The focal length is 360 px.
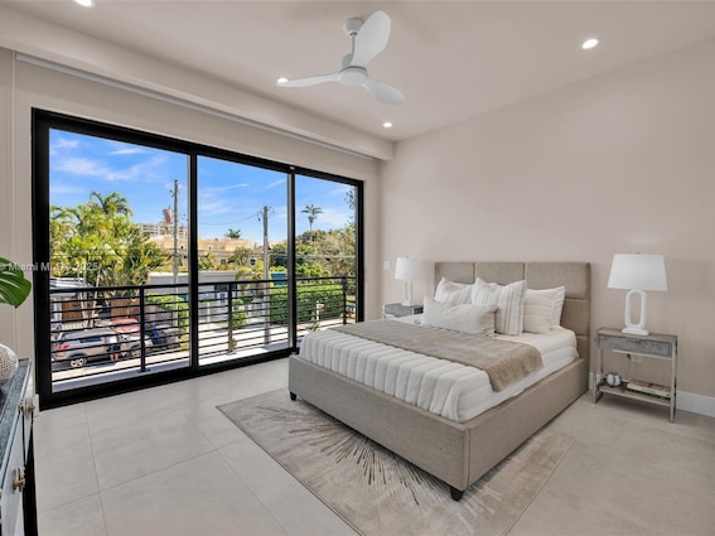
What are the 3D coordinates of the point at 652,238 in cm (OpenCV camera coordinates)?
(250, -25, 320)

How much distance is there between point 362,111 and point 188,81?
1841mm

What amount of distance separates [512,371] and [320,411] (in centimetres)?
150

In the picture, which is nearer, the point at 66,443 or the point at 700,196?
the point at 66,443

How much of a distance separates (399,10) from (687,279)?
3046 mm

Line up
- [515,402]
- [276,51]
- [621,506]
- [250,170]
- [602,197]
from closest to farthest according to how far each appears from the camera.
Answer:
1. [621,506]
2. [515,402]
3. [276,51]
4. [602,197]
5. [250,170]

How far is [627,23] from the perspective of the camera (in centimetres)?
268

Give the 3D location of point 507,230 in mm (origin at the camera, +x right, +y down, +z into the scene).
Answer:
(1647, -417, 4078)

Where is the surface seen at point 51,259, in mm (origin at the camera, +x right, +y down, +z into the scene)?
(-2586, -74, 2924)

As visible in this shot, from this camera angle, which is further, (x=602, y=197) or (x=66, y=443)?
(x=602, y=197)

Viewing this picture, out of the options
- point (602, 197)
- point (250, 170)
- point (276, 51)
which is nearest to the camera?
point (276, 51)

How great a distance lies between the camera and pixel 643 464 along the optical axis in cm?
229

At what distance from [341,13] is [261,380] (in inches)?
128

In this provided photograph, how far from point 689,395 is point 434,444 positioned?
2473mm

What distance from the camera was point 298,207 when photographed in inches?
183

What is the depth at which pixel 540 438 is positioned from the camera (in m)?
2.59

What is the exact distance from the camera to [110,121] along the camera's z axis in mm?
3048

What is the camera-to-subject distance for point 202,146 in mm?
3733

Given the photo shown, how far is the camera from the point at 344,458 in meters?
2.27

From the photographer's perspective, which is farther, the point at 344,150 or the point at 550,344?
the point at 344,150

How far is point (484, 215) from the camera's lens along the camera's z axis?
4.26 m

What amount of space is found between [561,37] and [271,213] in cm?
327

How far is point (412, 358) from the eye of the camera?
8.08 feet
